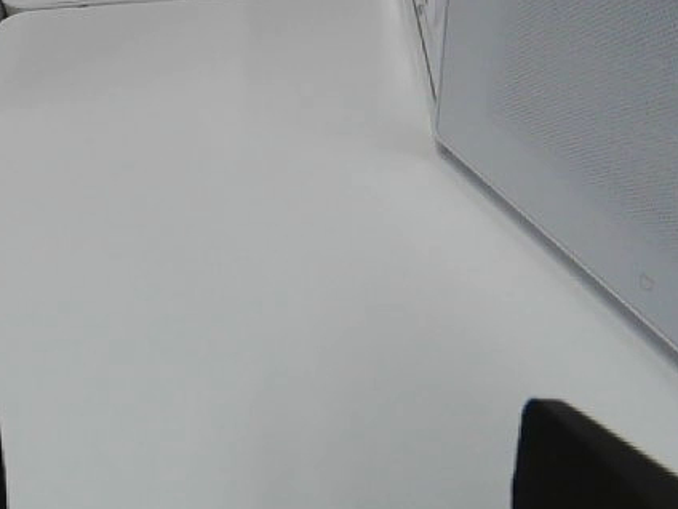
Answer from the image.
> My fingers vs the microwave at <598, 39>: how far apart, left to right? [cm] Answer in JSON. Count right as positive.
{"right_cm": 15.9}
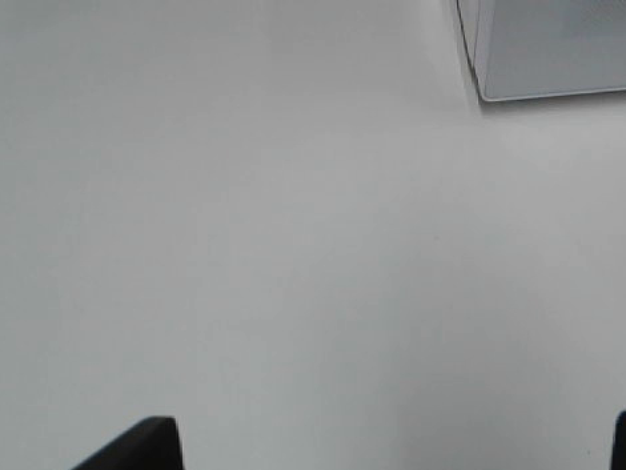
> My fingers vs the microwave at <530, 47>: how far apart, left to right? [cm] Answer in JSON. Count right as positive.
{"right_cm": 7.9}
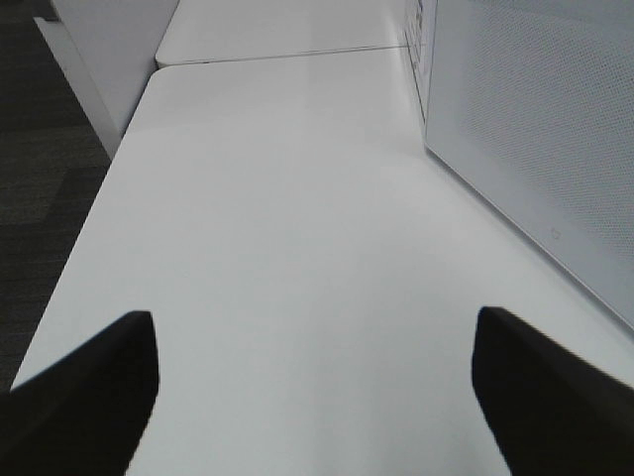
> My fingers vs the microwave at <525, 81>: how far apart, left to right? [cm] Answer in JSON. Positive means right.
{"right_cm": 15.8}
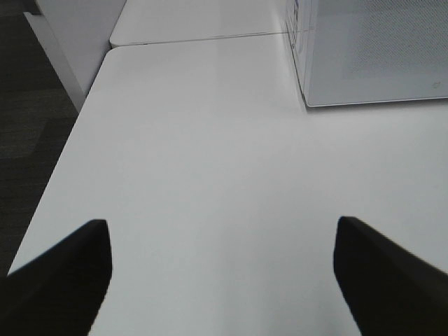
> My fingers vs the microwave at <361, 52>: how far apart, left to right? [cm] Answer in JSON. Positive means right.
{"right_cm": 17.4}
